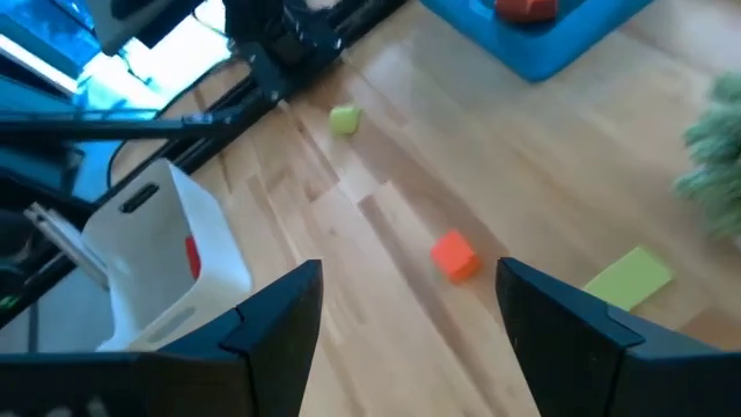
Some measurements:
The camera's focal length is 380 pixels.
[request] Is the orange cube at (456,260) narrow enough to fit between gripper fingers that open to 2 cm?
A) No
B) Yes
[reply] A
[request] in the image, relative to the orange cube at (456,260), is the yellow-green block at (637,276) left or right?
A) left
B) right
[reply] B
